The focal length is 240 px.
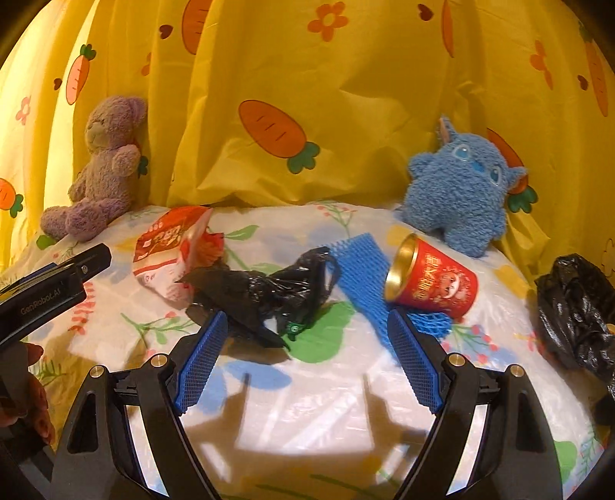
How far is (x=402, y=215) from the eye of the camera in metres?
0.372

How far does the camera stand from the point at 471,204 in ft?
0.953

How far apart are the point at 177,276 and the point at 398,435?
0.226 meters

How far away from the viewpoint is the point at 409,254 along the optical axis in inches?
9.12

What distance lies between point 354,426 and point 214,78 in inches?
16.58

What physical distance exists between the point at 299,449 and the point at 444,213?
0.361 meters

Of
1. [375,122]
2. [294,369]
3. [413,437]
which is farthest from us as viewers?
[375,122]

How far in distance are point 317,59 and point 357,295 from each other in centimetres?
36.7

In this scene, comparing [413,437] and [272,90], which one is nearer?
[413,437]

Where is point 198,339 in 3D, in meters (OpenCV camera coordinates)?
(-0.045, 0.036, 0.086)

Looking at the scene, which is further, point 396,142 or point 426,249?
point 396,142

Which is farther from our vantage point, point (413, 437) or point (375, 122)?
point (375, 122)

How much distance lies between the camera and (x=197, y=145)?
29.8 centimetres

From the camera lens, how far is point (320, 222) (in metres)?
0.344

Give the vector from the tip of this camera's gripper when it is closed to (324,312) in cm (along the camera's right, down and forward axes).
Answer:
(1.6, 2.4, 9.8)

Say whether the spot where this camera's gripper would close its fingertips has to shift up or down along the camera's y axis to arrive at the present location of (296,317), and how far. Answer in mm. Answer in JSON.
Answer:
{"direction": "down", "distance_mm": 21}

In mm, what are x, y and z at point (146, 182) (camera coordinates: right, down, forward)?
(-385, -166, 459)

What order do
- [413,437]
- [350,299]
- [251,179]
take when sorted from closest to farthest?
[413,437] → [350,299] → [251,179]

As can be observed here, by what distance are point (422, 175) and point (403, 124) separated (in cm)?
8.9

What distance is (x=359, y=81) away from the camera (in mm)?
281

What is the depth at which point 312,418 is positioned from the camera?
0.441 ft

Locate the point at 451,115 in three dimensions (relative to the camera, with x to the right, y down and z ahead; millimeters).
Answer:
(252, -237, 306)

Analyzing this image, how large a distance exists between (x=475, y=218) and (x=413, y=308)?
0.693 feet

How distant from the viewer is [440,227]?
35.0 cm

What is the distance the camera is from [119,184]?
38.7 centimetres

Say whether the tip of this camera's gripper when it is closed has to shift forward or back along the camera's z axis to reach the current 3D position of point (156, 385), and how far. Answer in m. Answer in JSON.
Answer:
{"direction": "back", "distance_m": 0.072}

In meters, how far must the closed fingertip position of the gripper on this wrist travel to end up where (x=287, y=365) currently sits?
0.073
